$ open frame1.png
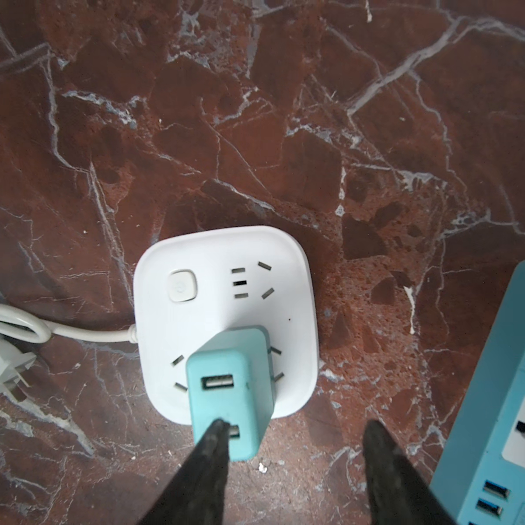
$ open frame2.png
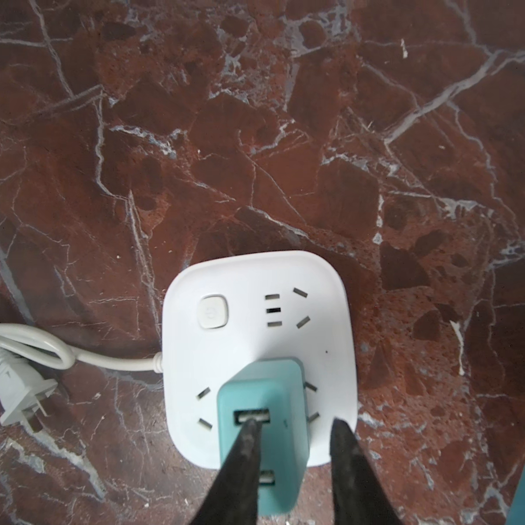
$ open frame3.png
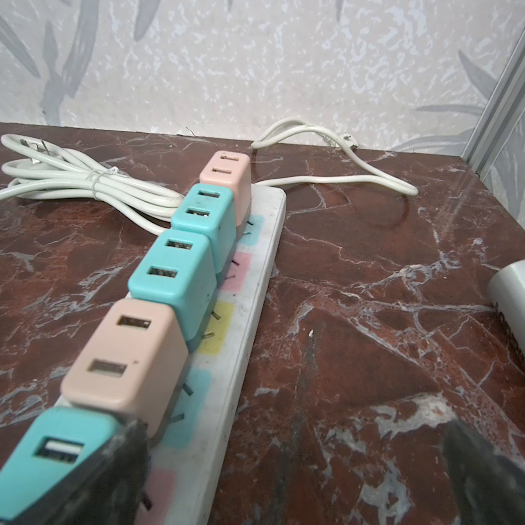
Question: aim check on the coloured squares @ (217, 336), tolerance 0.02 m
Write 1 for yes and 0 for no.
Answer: 0

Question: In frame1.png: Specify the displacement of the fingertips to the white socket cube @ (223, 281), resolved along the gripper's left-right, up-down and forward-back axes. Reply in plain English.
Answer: 0.035 m to the left, 0.008 m up and 0.077 m forward, gripper frame.

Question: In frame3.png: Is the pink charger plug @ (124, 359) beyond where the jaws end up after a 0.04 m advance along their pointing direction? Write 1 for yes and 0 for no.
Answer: 0

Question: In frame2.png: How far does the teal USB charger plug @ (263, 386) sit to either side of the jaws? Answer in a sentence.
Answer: It's 0.009 m to the left.

